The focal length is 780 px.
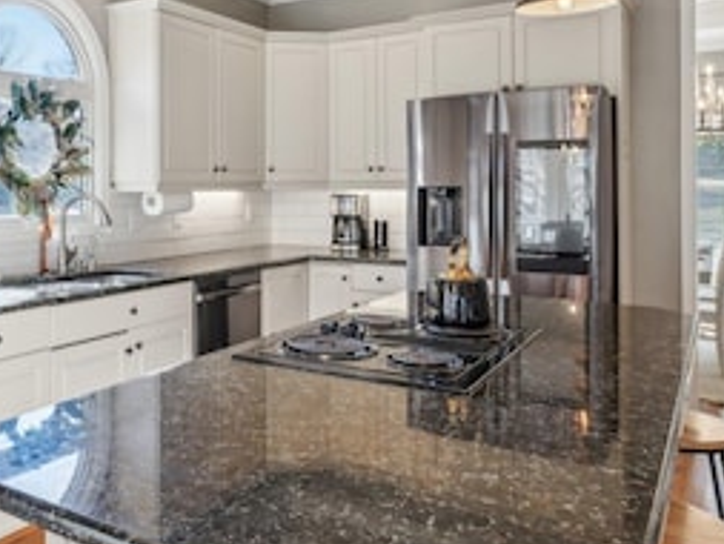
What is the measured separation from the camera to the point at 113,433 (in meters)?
1.34

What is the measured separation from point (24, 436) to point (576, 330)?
5.46ft

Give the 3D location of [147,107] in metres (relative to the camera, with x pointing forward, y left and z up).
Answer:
(3.88, 1.13, 0.86)

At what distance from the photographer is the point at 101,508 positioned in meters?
1.03

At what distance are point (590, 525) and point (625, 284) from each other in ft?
11.3

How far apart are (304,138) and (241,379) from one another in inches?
136

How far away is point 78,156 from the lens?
3.53 meters

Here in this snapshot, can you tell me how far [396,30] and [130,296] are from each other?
2.46m

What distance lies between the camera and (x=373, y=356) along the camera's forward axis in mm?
1961

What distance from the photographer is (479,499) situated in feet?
3.82

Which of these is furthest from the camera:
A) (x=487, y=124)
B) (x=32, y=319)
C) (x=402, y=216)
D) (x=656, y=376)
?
(x=402, y=216)

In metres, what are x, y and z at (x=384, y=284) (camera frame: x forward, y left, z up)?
(4.81, -0.09, -0.06)

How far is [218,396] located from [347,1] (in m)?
4.22

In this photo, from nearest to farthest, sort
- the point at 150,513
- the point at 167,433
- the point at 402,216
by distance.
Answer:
the point at 150,513 < the point at 167,433 < the point at 402,216

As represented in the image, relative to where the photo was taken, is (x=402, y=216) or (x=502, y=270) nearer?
(x=502, y=270)

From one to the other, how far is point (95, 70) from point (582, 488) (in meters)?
3.38

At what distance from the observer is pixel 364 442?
1.36 meters

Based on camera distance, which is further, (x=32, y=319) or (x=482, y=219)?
(x=482, y=219)

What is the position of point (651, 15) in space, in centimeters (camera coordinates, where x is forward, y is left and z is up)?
(449, -149, 140)

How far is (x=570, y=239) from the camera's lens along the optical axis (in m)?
4.17

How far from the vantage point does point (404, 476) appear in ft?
4.02

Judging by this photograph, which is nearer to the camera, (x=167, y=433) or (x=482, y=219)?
(x=167, y=433)

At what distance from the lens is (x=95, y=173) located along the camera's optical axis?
3903 mm
